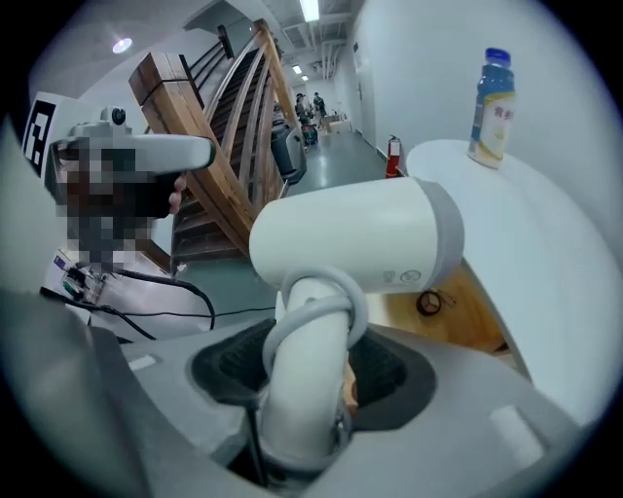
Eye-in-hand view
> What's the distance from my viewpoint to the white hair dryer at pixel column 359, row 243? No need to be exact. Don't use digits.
six centimetres
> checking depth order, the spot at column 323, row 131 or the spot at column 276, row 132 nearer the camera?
the spot at column 276, row 132
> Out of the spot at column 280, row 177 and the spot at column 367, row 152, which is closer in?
the spot at column 280, row 177
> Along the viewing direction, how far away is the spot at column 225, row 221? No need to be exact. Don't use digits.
sixty-eight centimetres
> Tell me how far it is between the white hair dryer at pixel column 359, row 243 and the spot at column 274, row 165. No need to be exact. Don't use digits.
one hundred seventy-seven centimetres
